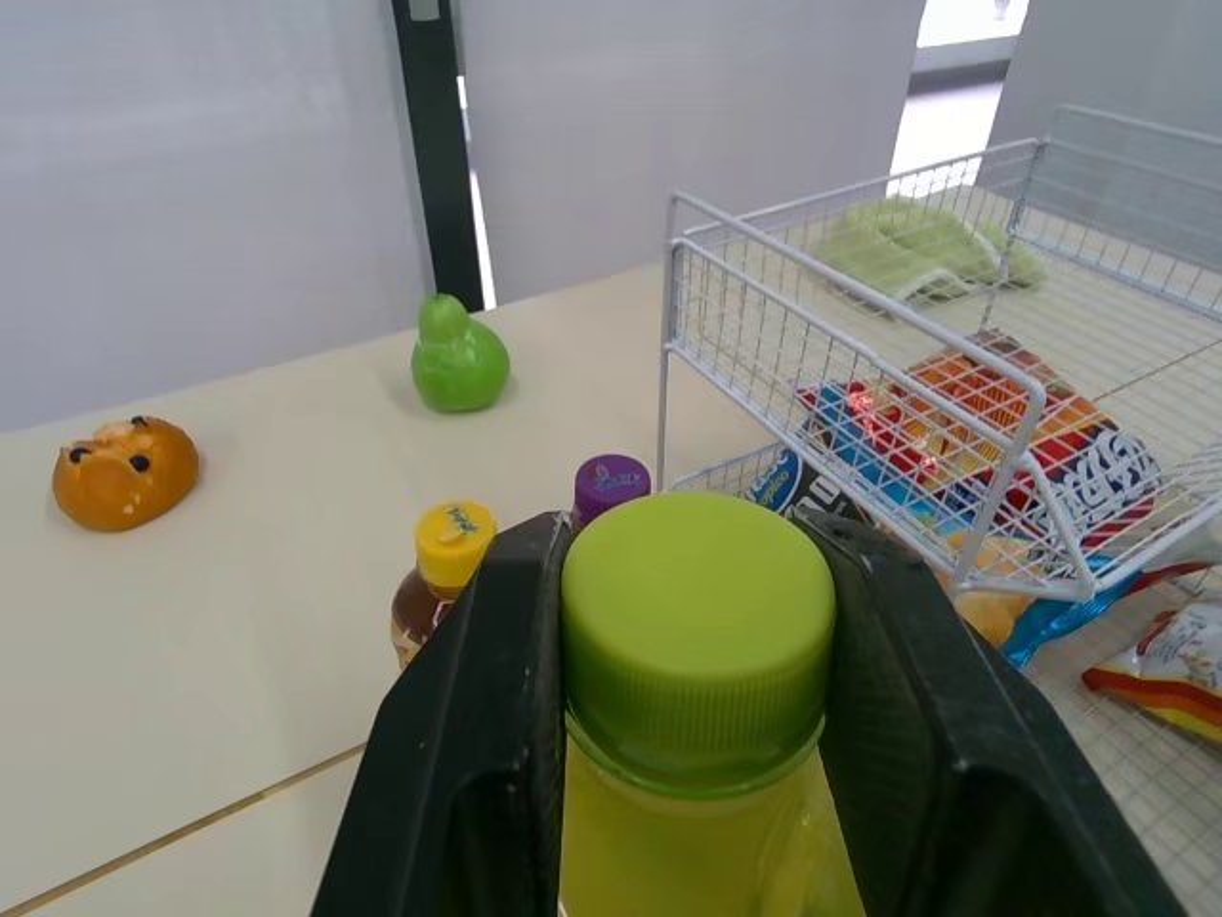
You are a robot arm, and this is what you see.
[INFO] the green pear toy at (461, 358) width across: 0.070 m.
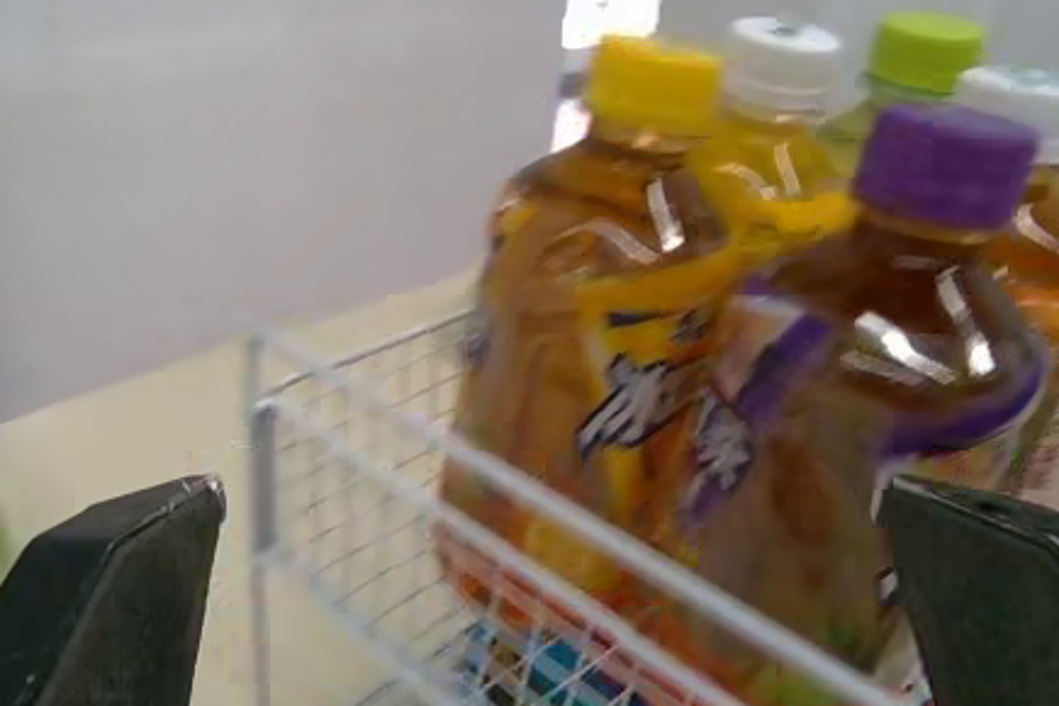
[INFO] the yellow cap at (646, 83) width across: 0.018 m.
